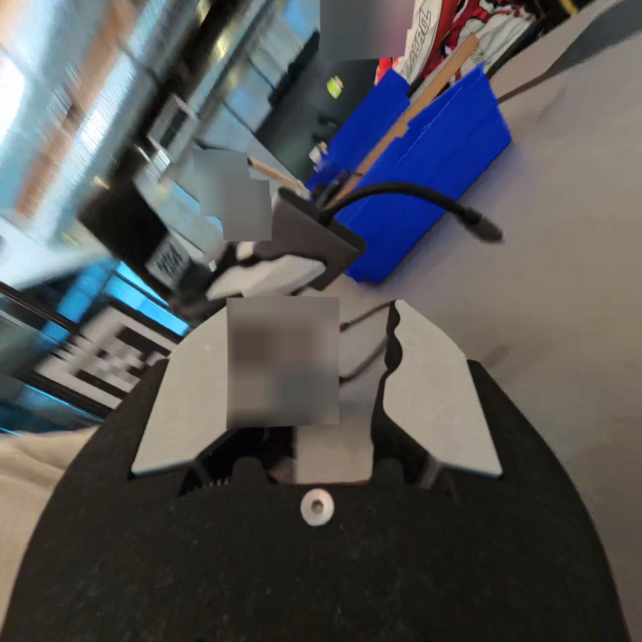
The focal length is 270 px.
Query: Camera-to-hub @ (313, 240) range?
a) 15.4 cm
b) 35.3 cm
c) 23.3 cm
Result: a
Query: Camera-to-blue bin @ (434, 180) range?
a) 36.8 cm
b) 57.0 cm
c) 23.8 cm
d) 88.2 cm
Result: a
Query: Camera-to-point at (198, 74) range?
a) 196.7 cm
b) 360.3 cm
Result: b
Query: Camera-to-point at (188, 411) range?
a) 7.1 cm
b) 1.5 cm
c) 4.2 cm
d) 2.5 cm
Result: a
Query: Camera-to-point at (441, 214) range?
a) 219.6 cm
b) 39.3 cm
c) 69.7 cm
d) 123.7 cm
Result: b
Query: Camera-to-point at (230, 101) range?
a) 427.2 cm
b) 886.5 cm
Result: a
